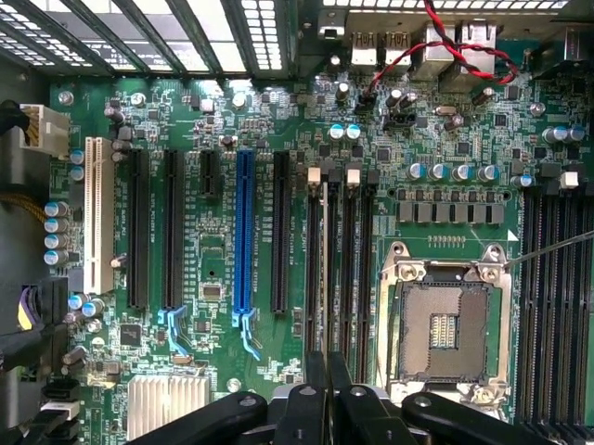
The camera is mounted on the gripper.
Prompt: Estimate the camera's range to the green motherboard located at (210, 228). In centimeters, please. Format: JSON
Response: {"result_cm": 21.2}

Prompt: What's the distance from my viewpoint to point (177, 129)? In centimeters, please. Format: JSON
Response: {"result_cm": 21.0}

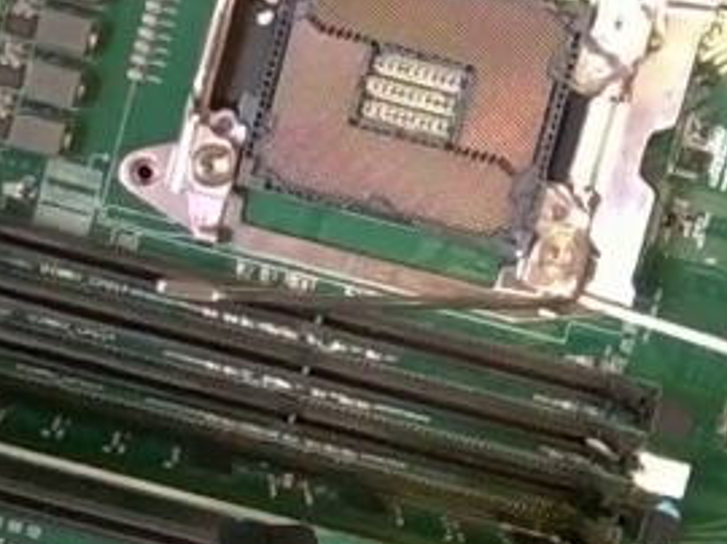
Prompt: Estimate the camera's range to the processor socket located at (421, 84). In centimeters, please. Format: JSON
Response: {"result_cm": 21.3}

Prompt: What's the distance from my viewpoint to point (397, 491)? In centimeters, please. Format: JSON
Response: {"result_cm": 21.9}

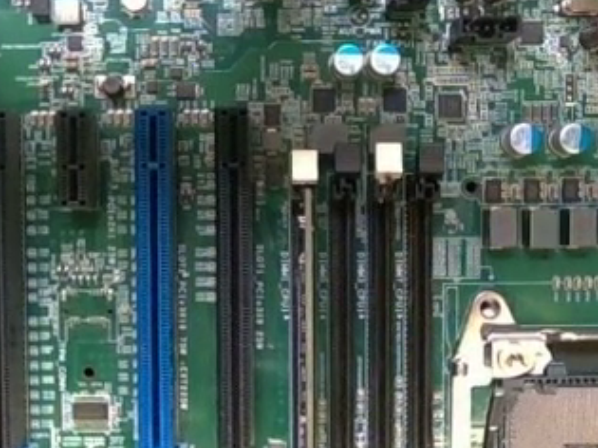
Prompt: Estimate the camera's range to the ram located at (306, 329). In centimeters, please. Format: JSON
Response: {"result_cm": 19.7}

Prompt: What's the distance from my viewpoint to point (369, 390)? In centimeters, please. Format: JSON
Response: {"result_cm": 20.0}

